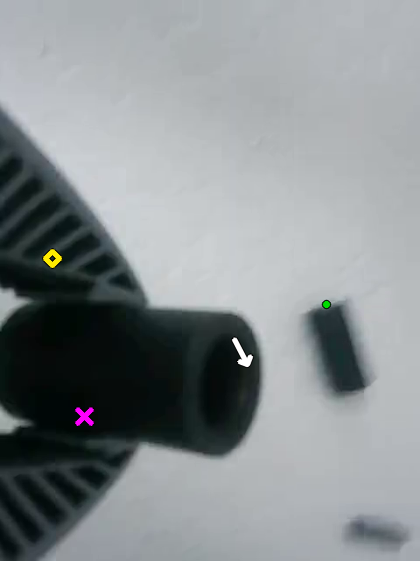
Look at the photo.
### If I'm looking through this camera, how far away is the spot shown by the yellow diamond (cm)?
around 5.3 centimetres

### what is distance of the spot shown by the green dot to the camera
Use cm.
around 26.7 centimetres

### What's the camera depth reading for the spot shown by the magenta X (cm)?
around 6.2 centimetres

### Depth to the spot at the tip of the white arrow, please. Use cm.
around 6.8 centimetres

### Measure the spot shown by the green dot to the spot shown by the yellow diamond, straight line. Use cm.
around 23.7 centimetres

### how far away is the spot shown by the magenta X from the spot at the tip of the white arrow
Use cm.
around 2.8 centimetres

